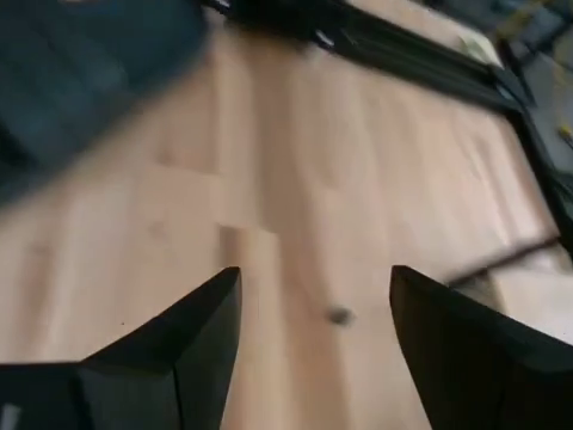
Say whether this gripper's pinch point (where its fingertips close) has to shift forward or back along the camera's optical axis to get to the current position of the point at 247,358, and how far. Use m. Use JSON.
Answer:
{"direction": "forward", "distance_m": 0.121}

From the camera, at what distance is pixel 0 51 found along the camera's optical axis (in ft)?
0.617

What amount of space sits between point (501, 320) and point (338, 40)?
387 mm

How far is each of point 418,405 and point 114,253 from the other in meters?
0.223

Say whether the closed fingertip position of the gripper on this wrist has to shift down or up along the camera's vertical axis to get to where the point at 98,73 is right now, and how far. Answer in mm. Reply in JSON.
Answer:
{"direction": "up", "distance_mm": 95}

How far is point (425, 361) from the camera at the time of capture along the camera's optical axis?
0.085 metres

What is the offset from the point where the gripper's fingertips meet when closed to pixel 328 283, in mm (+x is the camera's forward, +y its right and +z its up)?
(170, 20, -30)

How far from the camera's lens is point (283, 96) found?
34.6 centimetres

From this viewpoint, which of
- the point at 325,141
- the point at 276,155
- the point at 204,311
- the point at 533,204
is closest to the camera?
the point at 204,311

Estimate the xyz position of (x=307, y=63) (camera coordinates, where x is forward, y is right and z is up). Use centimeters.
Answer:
(38.3, 2.1, 14.9)

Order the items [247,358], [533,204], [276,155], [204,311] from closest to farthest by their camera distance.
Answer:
1. [204,311]
2. [247,358]
3. [276,155]
4. [533,204]

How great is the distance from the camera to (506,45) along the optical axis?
2998mm

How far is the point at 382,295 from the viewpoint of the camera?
296 mm

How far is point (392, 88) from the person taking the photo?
0.432 meters

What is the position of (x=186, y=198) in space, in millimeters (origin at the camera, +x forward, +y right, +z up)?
(259, -66, 11)

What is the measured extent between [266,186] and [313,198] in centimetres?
4.0

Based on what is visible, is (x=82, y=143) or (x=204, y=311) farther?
(x=82, y=143)

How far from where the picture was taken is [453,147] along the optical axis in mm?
432

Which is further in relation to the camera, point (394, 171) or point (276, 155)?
point (394, 171)

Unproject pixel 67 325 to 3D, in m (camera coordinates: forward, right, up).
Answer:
(0.197, -0.112, -0.056)

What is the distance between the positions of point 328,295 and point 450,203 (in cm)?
18.5

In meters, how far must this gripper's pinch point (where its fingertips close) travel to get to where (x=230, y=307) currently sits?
0.031

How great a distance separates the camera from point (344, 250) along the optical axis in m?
0.299

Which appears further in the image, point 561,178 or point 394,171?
point 561,178

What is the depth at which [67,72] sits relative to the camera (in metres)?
0.201

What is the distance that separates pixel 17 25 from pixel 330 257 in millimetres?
232

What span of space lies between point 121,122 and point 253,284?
13.9 cm
